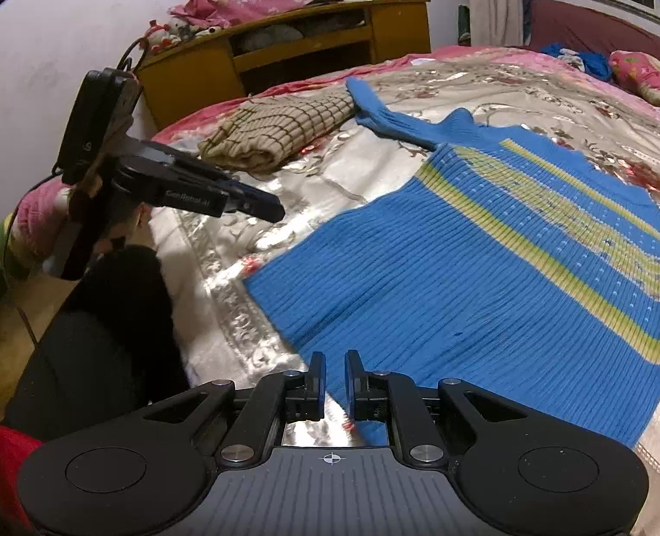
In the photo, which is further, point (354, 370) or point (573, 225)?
point (573, 225)

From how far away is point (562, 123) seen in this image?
0.43 metres

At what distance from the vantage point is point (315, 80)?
76.8 centimetres

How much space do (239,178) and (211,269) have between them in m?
0.19

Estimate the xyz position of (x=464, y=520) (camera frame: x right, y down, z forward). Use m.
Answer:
(0.021, 0.039, 0.036)

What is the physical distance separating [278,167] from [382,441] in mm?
371

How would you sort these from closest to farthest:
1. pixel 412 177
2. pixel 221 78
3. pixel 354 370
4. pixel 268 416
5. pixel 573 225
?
pixel 268 416 → pixel 354 370 → pixel 573 225 → pixel 412 177 → pixel 221 78

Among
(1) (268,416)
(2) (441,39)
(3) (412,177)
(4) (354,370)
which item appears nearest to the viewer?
(1) (268,416)

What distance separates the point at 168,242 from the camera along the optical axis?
358 mm

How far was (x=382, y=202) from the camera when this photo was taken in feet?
1.05

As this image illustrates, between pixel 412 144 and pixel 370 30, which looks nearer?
pixel 412 144

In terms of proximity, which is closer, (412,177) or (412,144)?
(412,177)

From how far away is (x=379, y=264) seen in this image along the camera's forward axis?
0.27 m

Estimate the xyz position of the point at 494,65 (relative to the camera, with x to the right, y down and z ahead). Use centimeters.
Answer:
(51.7, -65.1, 77.5)

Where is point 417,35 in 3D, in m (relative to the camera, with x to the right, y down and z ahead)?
(0.421, -1.143, 1.230)

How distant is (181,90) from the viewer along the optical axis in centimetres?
99.3

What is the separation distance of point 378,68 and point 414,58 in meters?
0.18

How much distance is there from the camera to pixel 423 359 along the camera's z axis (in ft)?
0.68

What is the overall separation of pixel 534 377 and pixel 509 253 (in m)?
0.12

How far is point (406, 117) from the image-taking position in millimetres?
443

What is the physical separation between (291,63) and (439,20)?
1502mm

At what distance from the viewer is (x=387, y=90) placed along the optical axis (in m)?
0.62

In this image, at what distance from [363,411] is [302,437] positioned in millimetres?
129
